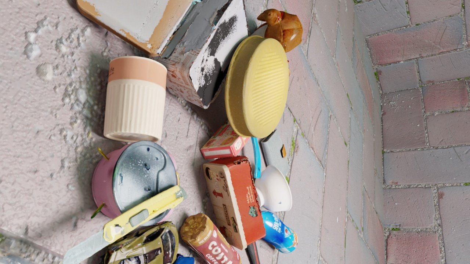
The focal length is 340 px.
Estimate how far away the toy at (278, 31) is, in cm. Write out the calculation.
Opposite edges: (256, 18), (302, 32)
Real size ~ 12.6 cm
Size in the image = sqrt((302 - 256)**2 + (32 - 18)**2) = 48 px
Distance from the camera = focal length * real size / size in the image = 340 * 12.6 / 48 = 89.2 cm
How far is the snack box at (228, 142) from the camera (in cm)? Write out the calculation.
Opposite edges: (231, 127), (204, 158)
Real size ~ 8.7 cm
Size in the image = sqrt((231 - 204)**2 + (158 - 127)**2) = 41 px
Distance from the camera = focal length * real size / size in the image = 340 * 8.7 / 41 = 72.1 cm
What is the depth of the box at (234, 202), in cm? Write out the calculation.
Opposite edges: (223, 157), (245, 248)
Real size ~ 18.3 cm
Size in the image = sqrt((245 - 223)**2 + (248 - 157)**2) = 94 px
Distance from the camera = focal length * real size / size in the image = 340 * 18.3 / 94 = 66.2 cm
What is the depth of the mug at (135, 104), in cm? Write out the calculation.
Opposite edges: (135, 56), (135, 141)
Real size ~ 12.7 cm
Size in the image = 141 - 56 = 85 px
Distance from the camera = focal length * real size / size in the image = 340 * 12.7 / 85 = 50.8 cm
